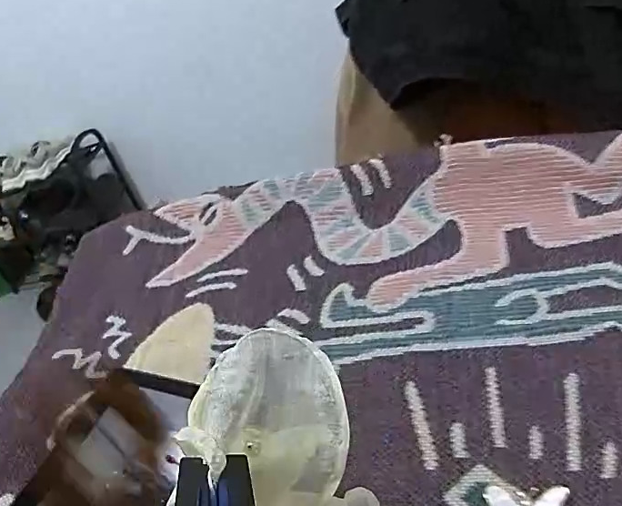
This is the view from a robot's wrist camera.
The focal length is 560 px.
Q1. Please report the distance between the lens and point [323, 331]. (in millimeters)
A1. 369 millimeters

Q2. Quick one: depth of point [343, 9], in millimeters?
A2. 665 millimeters

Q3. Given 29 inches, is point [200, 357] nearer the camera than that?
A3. yes

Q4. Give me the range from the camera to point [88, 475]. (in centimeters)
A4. 25.7 centimeters

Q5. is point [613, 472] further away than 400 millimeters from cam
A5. no

